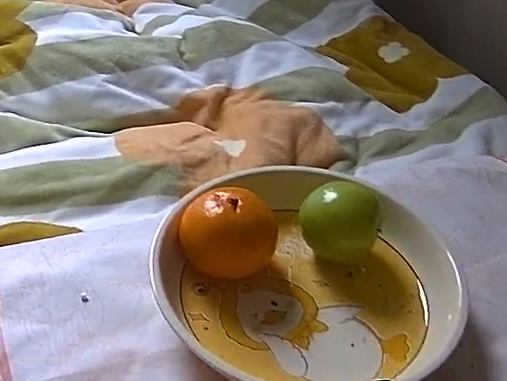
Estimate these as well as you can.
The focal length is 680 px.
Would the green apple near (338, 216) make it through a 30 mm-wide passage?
no

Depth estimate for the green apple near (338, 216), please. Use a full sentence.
The green apple near (338, 216) is at a depth of 0.420 m.

